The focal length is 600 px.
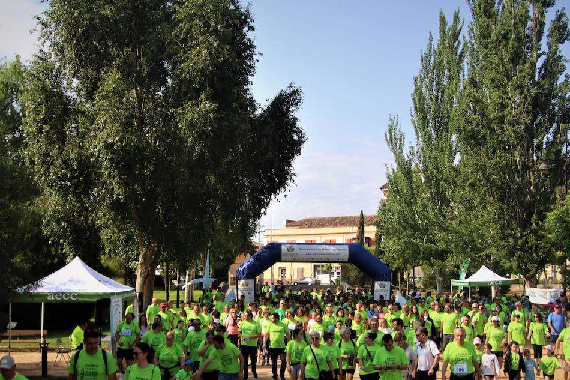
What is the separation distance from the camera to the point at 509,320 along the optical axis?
681 inches

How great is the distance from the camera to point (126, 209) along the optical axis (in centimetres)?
2310

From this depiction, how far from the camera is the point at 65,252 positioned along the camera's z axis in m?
25.9

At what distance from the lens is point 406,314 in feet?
52.5

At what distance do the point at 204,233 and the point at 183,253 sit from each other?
1200mm

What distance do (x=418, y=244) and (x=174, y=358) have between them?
101 ft

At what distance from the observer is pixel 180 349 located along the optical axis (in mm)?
10816

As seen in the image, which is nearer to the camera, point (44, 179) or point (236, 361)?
point (236, 361)

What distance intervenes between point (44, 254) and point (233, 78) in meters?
14.9

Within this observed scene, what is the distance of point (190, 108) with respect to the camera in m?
22.1

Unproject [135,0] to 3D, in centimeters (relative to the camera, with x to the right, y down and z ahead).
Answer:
(-582, -733, 2369)

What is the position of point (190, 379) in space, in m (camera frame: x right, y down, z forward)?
(-1.76, 3.51, 10.93)

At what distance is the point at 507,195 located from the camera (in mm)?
30703

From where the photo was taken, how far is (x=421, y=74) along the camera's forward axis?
41088mm

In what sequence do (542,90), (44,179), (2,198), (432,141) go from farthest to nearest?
(432,141)
(542,90)
(44,179)
(2,198)

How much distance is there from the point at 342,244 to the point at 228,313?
41.5 feet

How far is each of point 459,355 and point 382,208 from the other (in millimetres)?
32806

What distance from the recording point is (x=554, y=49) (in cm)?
3007

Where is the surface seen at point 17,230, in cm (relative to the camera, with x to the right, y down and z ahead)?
(-623, 94, 1387)

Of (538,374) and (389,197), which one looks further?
(389,197)

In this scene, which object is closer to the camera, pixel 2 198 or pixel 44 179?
pixel 2 198

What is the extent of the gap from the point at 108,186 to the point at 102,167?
0.76 meters

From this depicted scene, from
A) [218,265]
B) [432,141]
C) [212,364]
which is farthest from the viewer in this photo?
[218,265]
